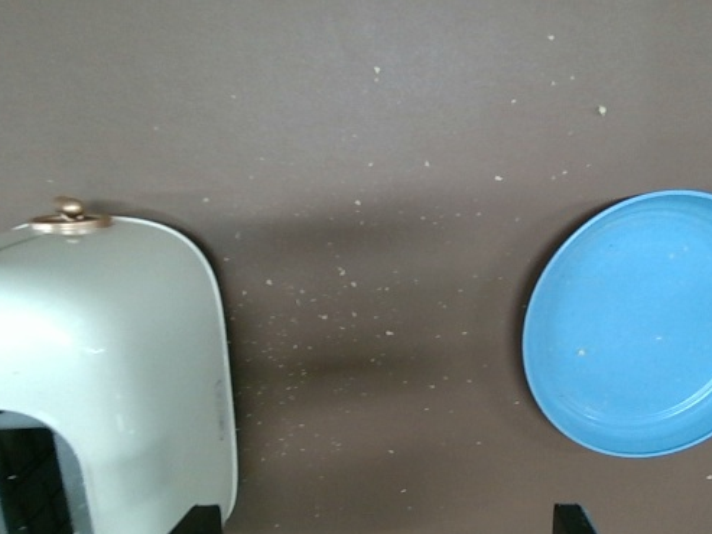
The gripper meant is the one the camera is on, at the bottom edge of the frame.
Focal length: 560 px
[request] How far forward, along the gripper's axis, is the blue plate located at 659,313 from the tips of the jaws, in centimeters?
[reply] approx. 24.5 cm
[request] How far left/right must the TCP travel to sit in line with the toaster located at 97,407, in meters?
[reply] left by 0.117 m
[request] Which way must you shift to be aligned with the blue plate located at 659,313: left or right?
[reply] right
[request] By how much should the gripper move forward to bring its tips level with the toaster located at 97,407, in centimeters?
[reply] approx. 5.3 cm
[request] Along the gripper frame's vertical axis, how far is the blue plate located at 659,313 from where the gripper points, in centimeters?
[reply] up by 3.4 cm
